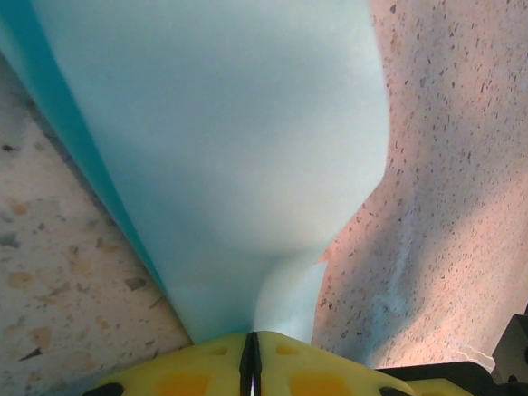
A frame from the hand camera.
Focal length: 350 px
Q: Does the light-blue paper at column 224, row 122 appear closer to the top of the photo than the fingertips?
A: Yes.
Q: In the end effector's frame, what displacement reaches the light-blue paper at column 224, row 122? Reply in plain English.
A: 0.005 m left, 0.058 m up and 0.002 m forward in the hand's frame.
